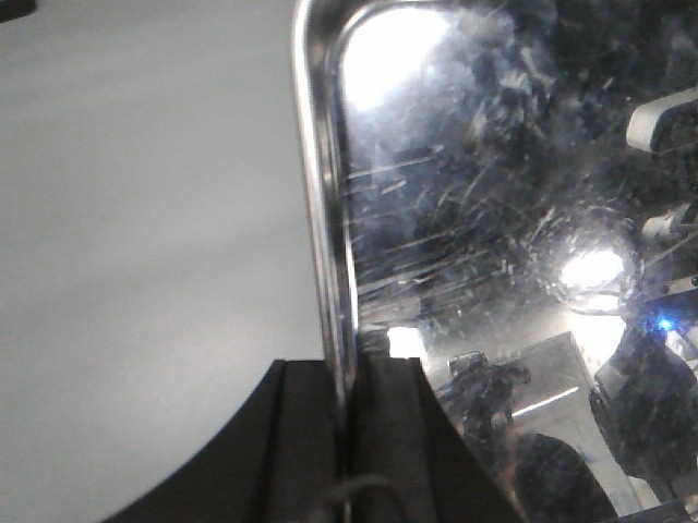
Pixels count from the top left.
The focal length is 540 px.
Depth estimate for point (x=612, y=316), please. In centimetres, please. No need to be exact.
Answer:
17 centimetres
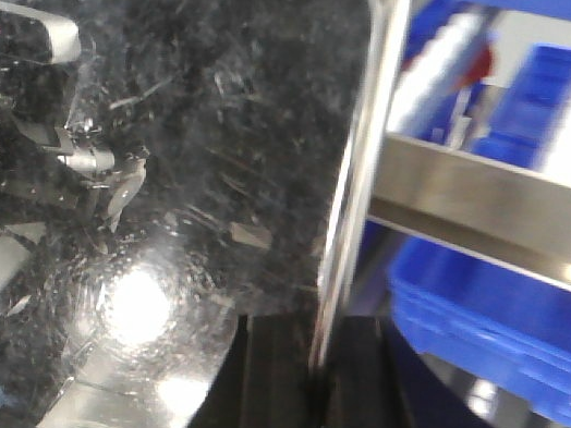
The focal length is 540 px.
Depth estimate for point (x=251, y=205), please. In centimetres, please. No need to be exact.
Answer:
15 centimetres
